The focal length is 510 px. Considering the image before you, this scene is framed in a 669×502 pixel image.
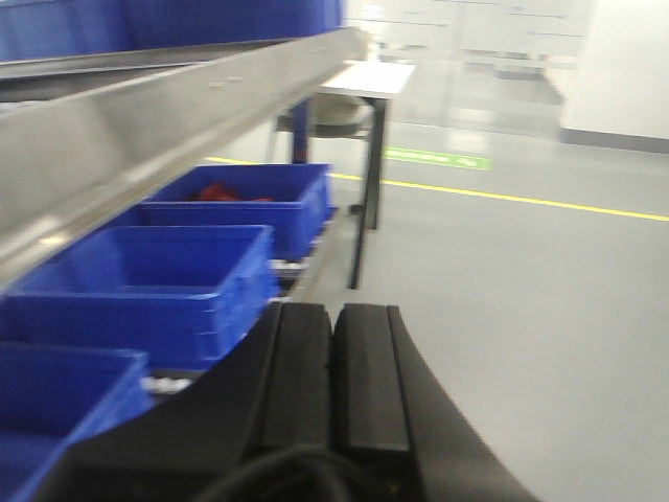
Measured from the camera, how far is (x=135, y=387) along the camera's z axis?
813 millimetres

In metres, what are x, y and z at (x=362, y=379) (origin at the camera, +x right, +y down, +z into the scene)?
(0.007, 0.027, 0.091)

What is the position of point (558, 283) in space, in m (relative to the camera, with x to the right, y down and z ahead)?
(0.901, 0.222, 2.004)

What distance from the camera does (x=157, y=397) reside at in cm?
92.3

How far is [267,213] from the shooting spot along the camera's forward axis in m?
1.402

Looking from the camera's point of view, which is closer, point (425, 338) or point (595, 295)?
point (425, 338)

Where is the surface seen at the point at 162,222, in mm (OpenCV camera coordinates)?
(-456, -11, 1457)

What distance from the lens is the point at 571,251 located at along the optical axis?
226.4 centimetres

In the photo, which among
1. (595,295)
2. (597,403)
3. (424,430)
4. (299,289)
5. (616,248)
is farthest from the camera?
(616,248)

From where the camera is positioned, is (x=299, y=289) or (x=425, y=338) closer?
(x=299, y=289)

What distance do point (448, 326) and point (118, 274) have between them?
103.9 centimetres

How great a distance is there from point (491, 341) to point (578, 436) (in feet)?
1.290

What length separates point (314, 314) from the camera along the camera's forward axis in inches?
4.47

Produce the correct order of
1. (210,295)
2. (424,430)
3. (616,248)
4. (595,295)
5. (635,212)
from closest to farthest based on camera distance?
(424,430) < (210,295) < (595,295) < (616,248) < (635,212)

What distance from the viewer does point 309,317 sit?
0.367 feet

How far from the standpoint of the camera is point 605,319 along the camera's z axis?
1.791 metres

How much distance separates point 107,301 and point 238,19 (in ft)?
2.258

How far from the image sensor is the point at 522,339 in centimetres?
167.0

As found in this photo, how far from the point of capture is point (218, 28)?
121.4cm

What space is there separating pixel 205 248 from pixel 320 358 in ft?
3.950

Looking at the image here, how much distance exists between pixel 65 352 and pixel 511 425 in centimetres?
107.2

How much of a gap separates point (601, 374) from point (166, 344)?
4.110 ft
